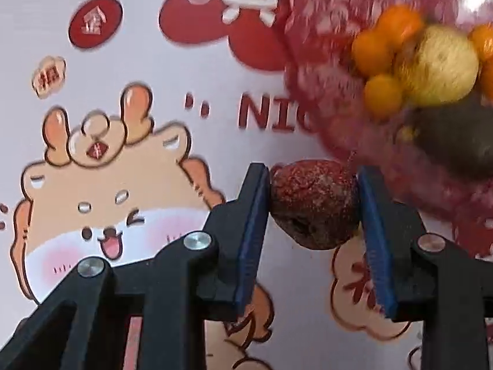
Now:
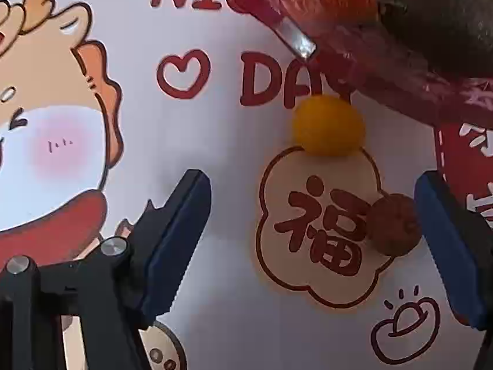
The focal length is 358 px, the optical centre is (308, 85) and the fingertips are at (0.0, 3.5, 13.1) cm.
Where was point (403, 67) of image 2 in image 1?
[431, 176]
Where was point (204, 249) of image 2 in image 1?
[294, 307]
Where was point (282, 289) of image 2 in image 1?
[348, 330]
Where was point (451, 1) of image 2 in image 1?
[465, 132]
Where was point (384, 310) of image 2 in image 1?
[416, 340]
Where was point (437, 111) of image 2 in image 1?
[454, 209]
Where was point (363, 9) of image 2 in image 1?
[402, 133]
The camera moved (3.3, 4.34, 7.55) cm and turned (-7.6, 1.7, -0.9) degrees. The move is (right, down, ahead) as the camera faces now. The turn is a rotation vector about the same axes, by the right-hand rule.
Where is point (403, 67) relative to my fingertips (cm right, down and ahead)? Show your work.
In image 1: (431, 176)
Lens distortion: too large to triangulate
Depth by eye ≈ 16.9 cm
Right of the camera = (x - centre x) * depth / focal length = (403 - 308) * 16.9 / 358 = 4.5 cm
Down from the camera = (y - centre y) * depth / focal length = (67 - 85) * 16.9 / 358 = -0.8 cm
Offset = (right, down, depth) - fingertips = (4.5, -0.8, 16.9) - (0.0, 3.5, 13.1) = (4.5, -4.3, 3.8) cm
Between the fingers? no
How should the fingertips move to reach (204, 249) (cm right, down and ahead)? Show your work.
In image 1: (294, 307)
Lens distortion: too large to triangulate
Depth by eye ≈ 15.8 cm
Right of the camera ≈ -5.1 cm
Down from the camera ≈ 8.1 cm
Offset = (right, down, depth) - fingertips = (-5.1, 8.1, 15.8) - (0.0, 3.5, 13.1) = (-5.1, 4.6, 2.7) cm
Between the fingers? no
